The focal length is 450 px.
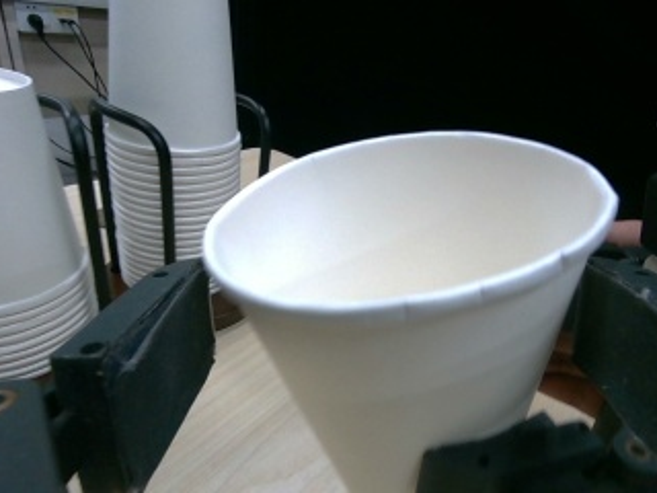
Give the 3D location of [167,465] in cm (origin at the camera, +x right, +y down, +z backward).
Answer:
(-7.2, 9.8, -20.4)

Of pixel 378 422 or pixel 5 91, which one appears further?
pixel 5 91

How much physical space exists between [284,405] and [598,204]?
0.642 ft

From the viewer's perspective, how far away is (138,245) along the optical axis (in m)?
0.27

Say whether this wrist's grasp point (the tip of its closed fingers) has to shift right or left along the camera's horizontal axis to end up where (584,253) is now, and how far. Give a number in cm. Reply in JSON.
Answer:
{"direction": "right", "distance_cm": 2.8}

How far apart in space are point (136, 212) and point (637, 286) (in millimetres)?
246

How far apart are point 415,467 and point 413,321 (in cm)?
4.5

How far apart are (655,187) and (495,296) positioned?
4.40 inches

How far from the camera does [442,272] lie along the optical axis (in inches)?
5.10

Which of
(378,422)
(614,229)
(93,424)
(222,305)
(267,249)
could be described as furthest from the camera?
(222,305)

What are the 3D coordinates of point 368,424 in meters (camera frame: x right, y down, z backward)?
(0.008, 0.035, -0.088)

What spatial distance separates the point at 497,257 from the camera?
0.12 meters

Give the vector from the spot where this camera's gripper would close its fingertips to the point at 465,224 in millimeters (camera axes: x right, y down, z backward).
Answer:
(22, -14, -13)

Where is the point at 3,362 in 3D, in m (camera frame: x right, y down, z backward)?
(-0.147, 0.052, -0.211)

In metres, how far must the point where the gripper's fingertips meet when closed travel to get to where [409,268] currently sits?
0.02

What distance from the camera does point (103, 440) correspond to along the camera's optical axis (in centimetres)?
6.5

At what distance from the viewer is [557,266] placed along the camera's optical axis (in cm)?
7.3

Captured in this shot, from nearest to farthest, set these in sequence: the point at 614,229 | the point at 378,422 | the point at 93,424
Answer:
1. the point at 93,424
2. the point at 378,422
3. the point at 614,229

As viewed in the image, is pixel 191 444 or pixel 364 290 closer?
pixel 364 290

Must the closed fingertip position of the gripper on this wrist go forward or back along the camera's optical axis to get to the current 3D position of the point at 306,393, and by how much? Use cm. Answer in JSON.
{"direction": "back", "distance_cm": 2.1}

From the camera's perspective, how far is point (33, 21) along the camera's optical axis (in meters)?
1.46

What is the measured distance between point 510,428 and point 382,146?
0.261 ft

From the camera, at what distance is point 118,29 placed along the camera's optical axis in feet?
0.74

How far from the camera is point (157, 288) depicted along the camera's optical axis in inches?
3.27

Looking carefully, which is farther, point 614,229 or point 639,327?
point 614,229

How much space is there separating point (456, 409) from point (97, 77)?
6.149ft

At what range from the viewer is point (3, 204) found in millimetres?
187
